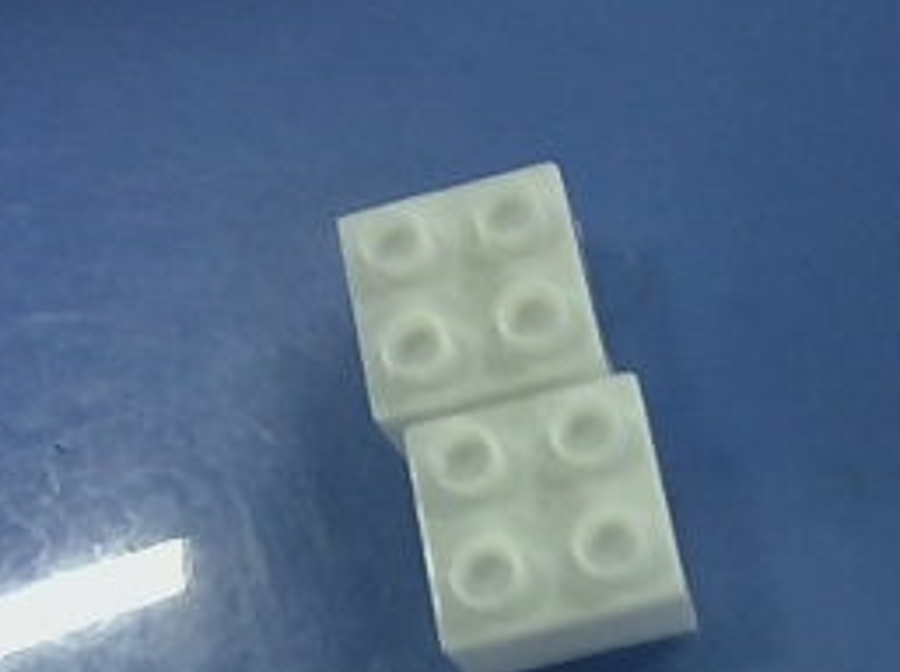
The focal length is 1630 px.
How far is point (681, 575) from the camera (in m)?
0.207
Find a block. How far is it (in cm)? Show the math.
Pixel: (548, 533)
Opposite edges: (512, 399), (574, 654)
Size in the image = √((574 - 512)² + (654 - 399)²) = 262 px
Physical size ≈ 3.5 cm
Distance = focal length × physical size / size in the image = 1630 × 3.5 / 262 = 21.8 cm
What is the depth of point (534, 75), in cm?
25.6
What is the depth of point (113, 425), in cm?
24.3
